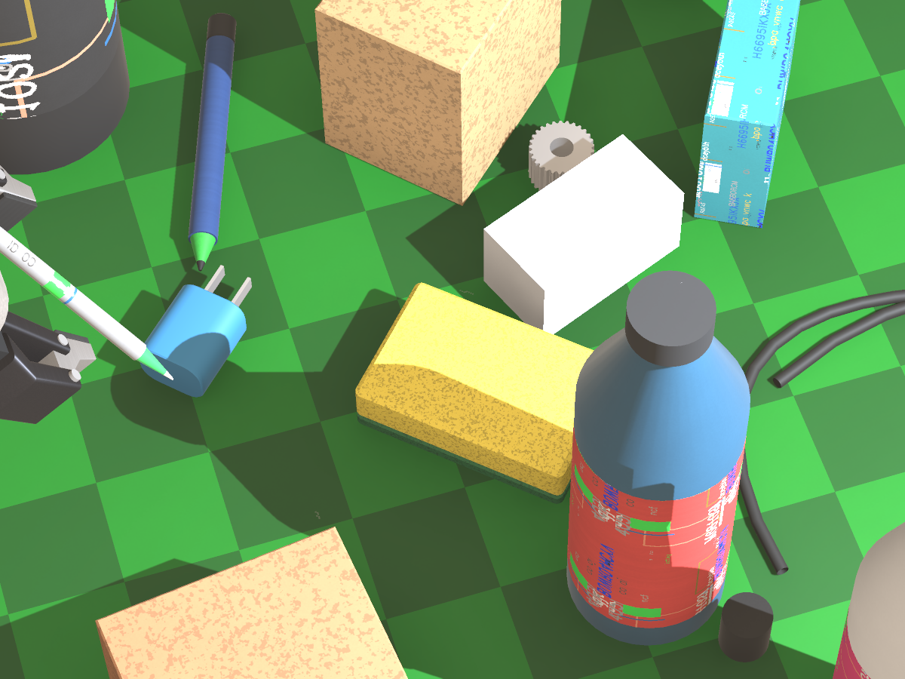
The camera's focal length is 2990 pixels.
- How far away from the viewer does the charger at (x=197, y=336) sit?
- Close to 119.4 centimetres.
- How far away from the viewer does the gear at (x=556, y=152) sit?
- Close to 125.8 centimetres.
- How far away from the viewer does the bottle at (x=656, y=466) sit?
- Close to 103.0 centimetres.
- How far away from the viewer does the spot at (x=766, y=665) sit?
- Close to 114.1 centimetres.
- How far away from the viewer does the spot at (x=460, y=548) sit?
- Close to 116.9 centimetres.
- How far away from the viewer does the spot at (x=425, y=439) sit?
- Close to 118.3 centimetres.
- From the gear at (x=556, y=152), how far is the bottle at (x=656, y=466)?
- Best guess: 26.0 centimetres.
